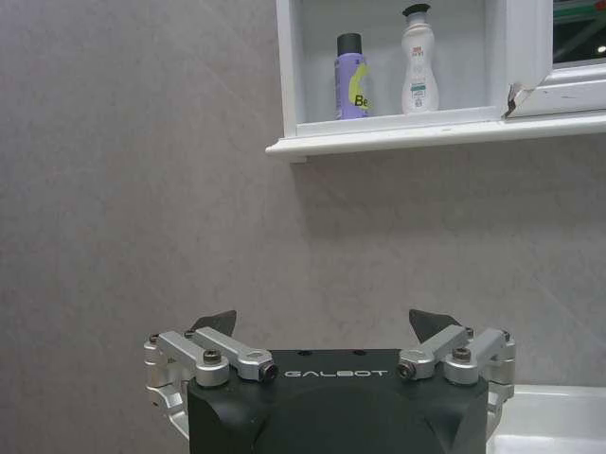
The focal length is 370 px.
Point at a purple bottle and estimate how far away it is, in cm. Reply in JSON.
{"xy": [350, 65], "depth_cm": 48.8}
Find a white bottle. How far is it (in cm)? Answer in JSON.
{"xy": [419, 94], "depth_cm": 48.0}
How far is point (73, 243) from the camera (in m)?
0.666
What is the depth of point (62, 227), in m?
0.666
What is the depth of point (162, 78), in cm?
60.3
